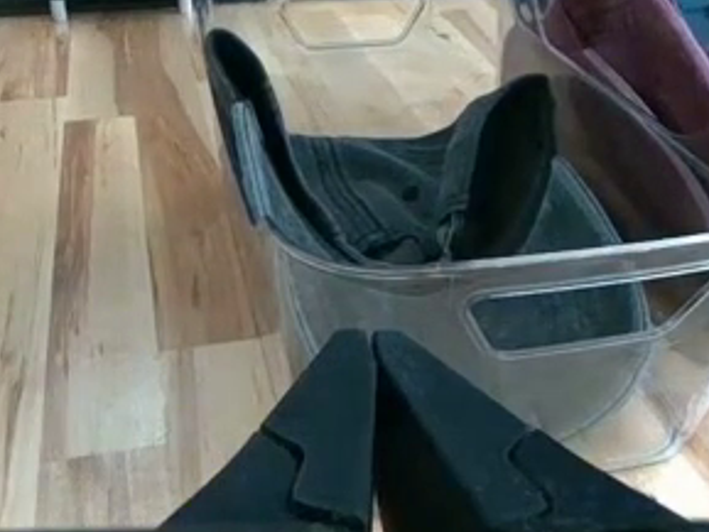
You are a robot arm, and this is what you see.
Prompt: Which of point 123,307 or point 533,1 is the shorter distance from the camera? Answer in a sentence.
Response: Point 123,307 is closer.

Prompt: i need the depth for point 359,364
Measure in inches. Tell me briefly.
Response: 3.7 inches or so.

Prompt: What distance is point 82,57 from the camera at (inches)? Tell me briefly.
Response: Close to 22.8 inches.

Prompt: Is point 185,52 out past 10 inches from the camera? Reply YES or NO.
Response: YES.

Prompt: Report the point-to-point distance between point 558,170 and point 185,52. Measure in inches. Tell me briefly.
Response: Just about 13.4 inches.

Prompt: What distance separates point 96,229 from the camera (inches)? Tell me briefly.
Response: Somewhere near 15.5 inches.

Prompt: Given 34 inches, is point 558,170 nearer the camera than that? Reply YES or NO.
Response: YES.

